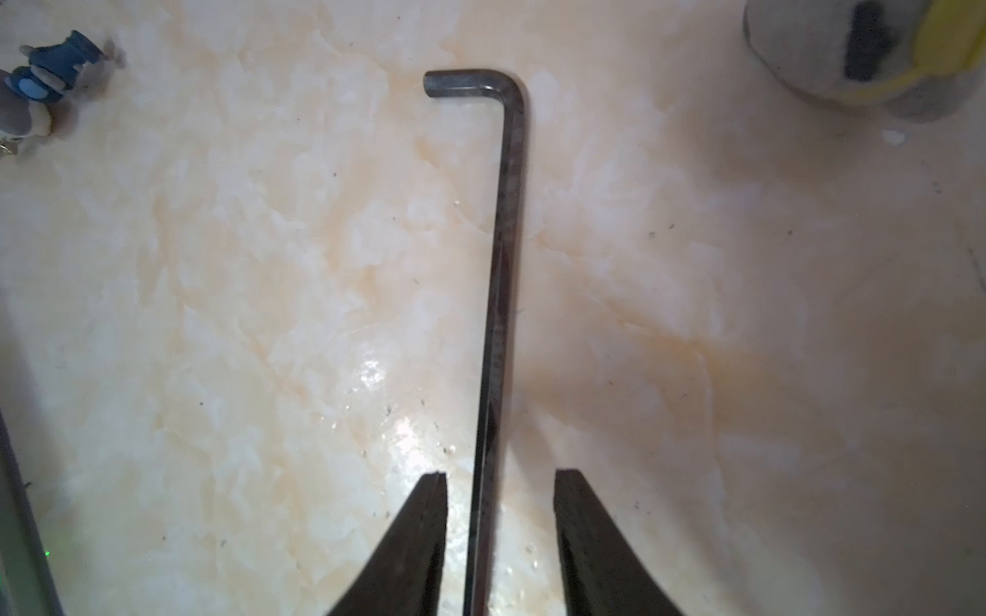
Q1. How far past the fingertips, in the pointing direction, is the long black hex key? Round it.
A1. 0.10 metres

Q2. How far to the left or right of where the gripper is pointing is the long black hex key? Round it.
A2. Left: 0.01 metres

